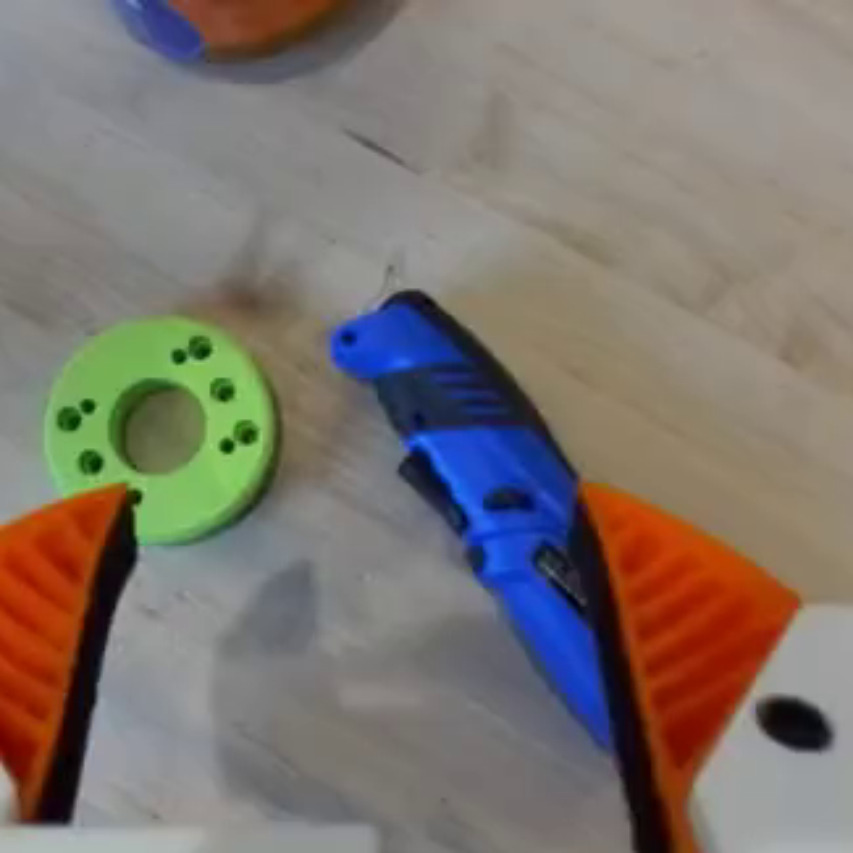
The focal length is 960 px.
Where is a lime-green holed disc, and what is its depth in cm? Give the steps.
Location: (153, 355)
Edge pixels: (45, 430), (276, 430)
Span in pixels = 276 - 45 = 231 px
True span ≈ 8.8 cm
Distance from the camera = focal length * true span / span in pixels = 960 * 8.8 / 231 = 36.6 cm
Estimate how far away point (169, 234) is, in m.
0.399
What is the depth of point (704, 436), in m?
0.373
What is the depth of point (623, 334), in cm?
38.1
